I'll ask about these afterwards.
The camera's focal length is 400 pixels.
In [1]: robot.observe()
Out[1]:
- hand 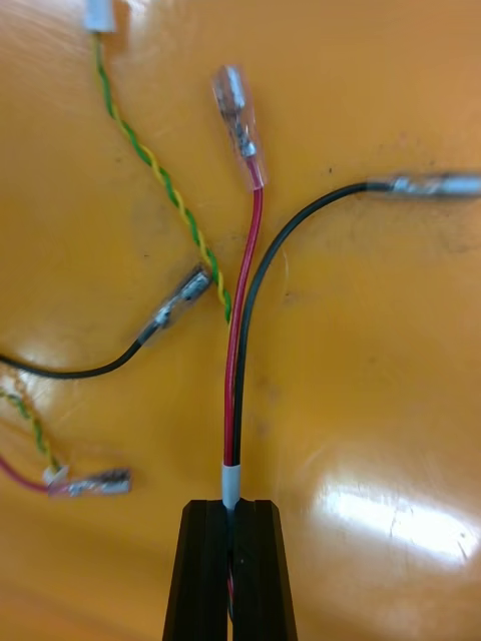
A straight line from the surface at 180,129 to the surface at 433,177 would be 54 mm long.
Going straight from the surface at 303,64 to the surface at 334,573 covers 134 mm.
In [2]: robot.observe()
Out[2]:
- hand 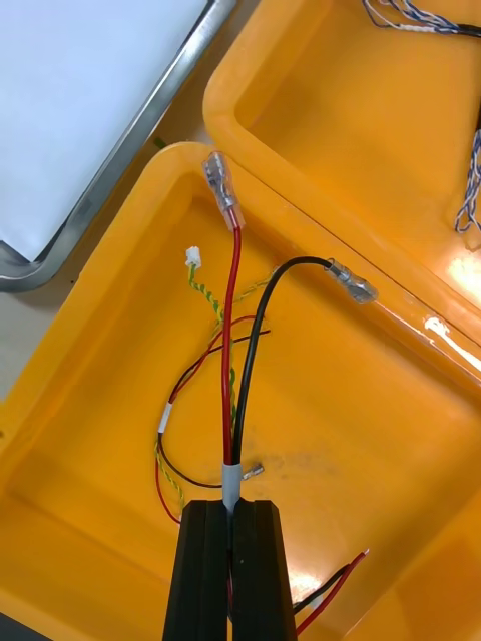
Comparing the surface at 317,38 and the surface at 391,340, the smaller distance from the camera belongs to the surface at 317,38.
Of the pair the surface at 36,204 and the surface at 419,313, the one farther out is the surface at 36,204.
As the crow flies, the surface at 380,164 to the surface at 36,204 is 228 mm.
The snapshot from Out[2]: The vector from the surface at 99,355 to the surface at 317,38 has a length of 250 mm.
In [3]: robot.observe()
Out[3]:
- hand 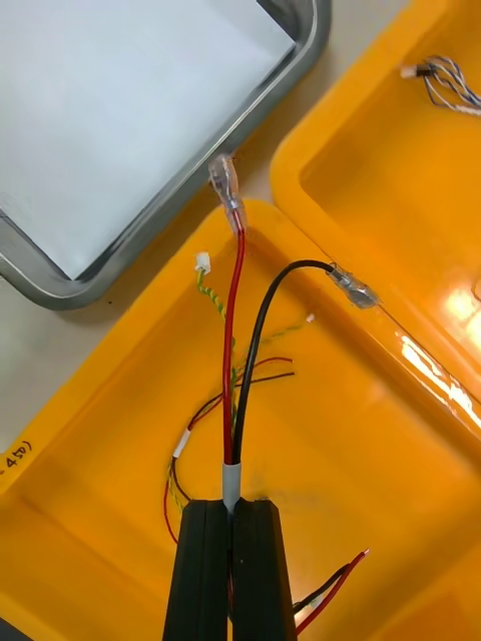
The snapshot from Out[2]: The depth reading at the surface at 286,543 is 311 mm.
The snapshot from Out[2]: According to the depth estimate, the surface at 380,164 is 255 mm from the camera.
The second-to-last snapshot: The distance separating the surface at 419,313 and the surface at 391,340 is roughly 72 mm.
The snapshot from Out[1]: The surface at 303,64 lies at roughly 78 mm from the camera.
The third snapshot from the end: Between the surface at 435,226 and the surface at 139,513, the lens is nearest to the surface at 435,226.
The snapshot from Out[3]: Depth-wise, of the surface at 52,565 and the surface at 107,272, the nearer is the surface at 107,272.
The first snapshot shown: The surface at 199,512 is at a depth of 96 mm.
